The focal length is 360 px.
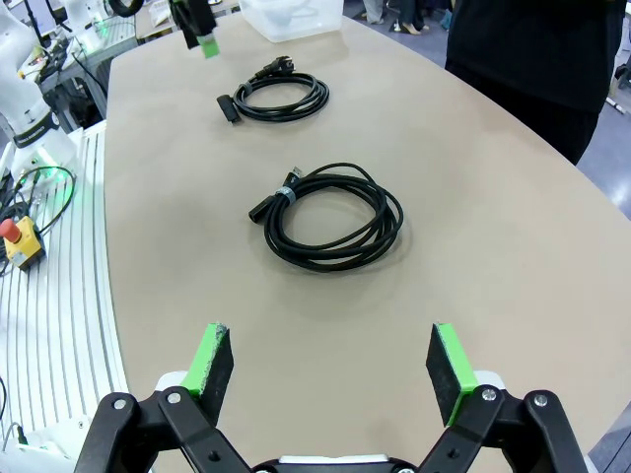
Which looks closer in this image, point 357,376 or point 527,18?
point 357,376

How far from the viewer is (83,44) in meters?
1.337

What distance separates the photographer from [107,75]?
1.624 m

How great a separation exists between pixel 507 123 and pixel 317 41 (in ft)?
1.411

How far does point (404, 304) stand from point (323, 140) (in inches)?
9.89

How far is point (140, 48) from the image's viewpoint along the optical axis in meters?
0.802

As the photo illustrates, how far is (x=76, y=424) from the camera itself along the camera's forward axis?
374mm

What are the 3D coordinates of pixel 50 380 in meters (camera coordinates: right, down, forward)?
(-0.424, 0.215, 0.424)

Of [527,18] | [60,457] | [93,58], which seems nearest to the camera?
[60,457]

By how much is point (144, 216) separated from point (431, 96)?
0.453 m

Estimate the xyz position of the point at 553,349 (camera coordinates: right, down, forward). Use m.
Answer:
(0.217, 0.095, 0.267)

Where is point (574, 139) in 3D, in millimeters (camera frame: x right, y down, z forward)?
(482, -199, 524)

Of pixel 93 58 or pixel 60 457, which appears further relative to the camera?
pixel 93 58

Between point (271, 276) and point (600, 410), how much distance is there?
13.60 inches

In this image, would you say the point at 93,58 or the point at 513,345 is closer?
the point at 513,345

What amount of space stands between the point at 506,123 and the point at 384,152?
212 millimetres

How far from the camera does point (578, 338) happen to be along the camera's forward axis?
0.268 metres

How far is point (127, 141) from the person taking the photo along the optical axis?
1.681ft

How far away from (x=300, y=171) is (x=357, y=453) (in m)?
0.307

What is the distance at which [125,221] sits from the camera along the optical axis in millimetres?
403

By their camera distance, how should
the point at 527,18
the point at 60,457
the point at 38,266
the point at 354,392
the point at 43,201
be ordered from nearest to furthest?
the point at 354,392 → the point at 60,457 → the point at 527,18 → the point at 38,266 → the point at 43,201

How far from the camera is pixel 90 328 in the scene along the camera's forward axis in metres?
0.478

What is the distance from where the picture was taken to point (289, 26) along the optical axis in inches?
25.40
